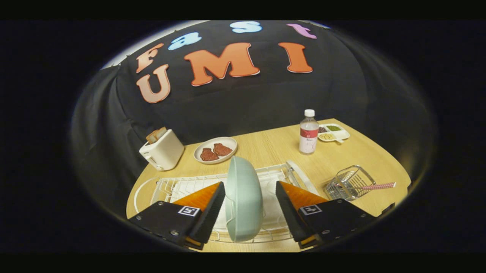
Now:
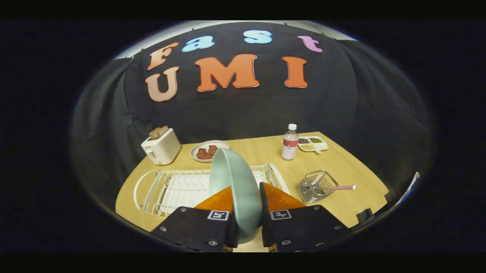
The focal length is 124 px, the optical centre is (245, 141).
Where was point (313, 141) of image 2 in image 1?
[331, 129]
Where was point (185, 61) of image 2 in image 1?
[173, 58]
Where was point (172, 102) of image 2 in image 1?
[168, 101]
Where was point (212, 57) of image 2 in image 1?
[202, 50]
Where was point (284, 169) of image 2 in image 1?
[305, 165]
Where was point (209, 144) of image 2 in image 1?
[214, 142]
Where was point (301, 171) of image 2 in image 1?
[325, 166]
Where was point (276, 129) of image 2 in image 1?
[288, 119]
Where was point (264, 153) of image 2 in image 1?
[279, 147]
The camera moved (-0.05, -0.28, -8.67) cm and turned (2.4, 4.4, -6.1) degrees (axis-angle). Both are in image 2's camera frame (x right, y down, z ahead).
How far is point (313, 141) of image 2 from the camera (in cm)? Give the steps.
Same point in image 1: (331, 129)
Lens distortion: too large to triangulate
Depth ~ 58.0 cm
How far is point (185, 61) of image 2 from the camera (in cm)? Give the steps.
Same point in image 1: (173, 58)
Lens distortion: too large to triangulate
Depth ~ 52.1 cm
